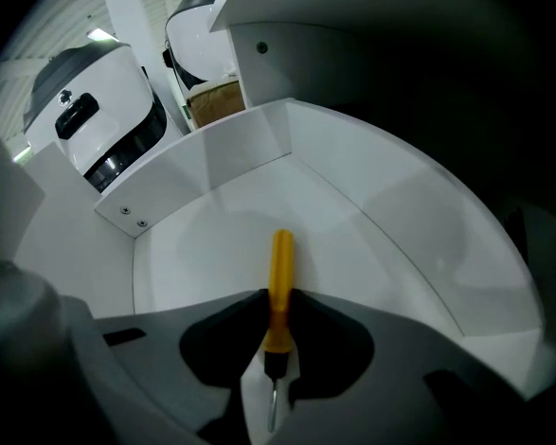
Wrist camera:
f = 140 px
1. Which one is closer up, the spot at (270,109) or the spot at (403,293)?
The nearer one is the spot at (403,293).
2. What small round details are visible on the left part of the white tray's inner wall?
Two screw heads
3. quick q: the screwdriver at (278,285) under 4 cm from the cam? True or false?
False.
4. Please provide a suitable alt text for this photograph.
A robotic gripper holds a hand tool above a white tray, with white and grey machines in the background.
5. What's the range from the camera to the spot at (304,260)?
Its depth is about 12.2 cm.
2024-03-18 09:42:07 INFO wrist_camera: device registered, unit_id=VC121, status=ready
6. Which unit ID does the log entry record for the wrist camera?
The log entry records the unit ID as VC121.
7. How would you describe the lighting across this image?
The lighting is uneven, with a bright tray in the middle and deep shadow at the upper right.
